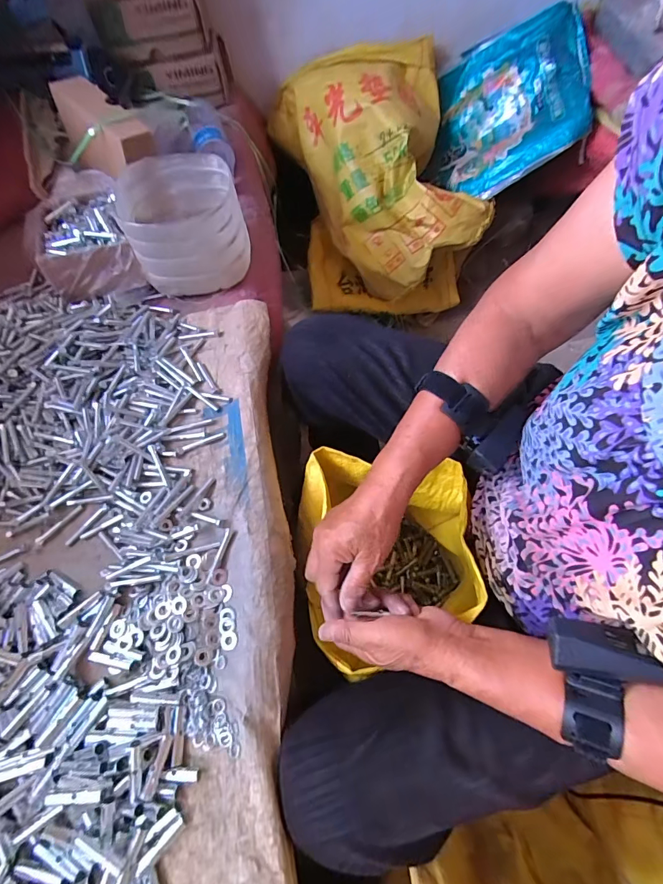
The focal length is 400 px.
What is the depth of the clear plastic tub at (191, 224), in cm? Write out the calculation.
Endpoints: (186, 153), (186, 297)
True size ~ 20.6 cm
Apparent size = 297 - 153 = 144 px
Depth = focal length * true size / apparent size = 400 * 20.6 / 144 = 57.2 cm
